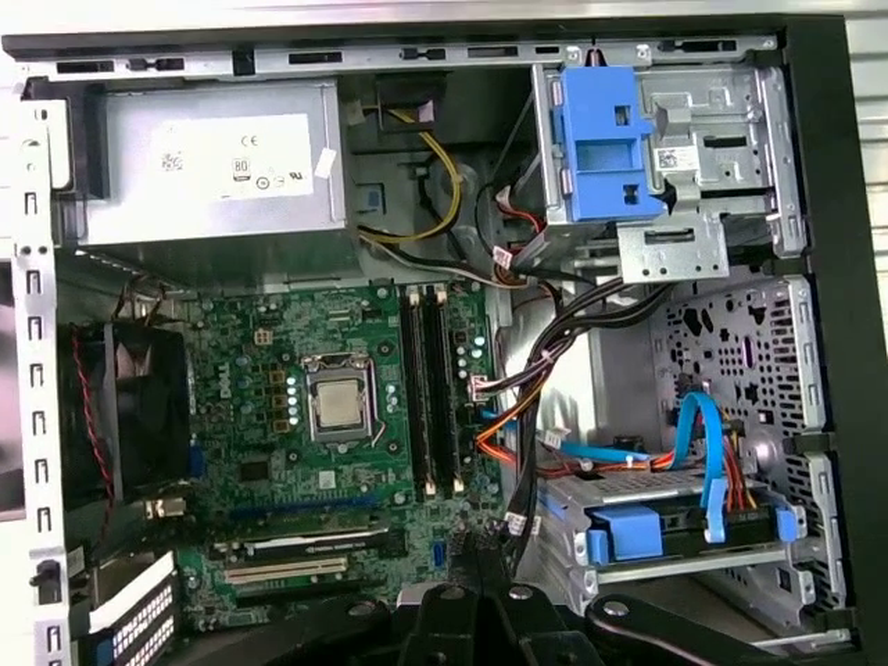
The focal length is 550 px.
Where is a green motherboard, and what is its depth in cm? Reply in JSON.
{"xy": [337, 471], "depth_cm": 41.4}
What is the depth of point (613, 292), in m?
0.350
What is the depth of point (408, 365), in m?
0.419
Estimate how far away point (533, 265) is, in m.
0.367
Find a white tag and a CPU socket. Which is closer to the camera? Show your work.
White tag: pixel (257, 156), depth: about 28.2 cm
CPU socket: pixel (340, 380), depth: about 41.4 cm
Depths: 28.2 < 41.4
Answer: white tag
